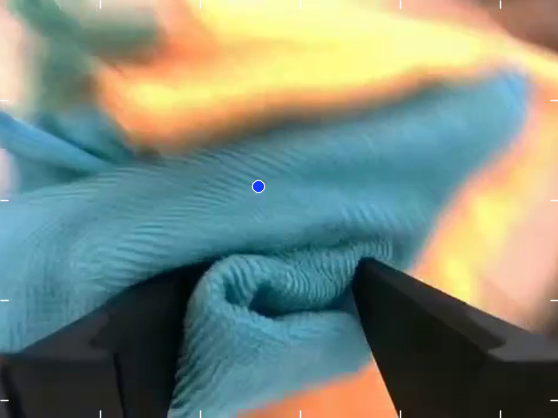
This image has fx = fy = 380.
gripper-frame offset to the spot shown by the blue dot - 0.3 inches to the left, 0.9 inches up, 0.3 inches forward.
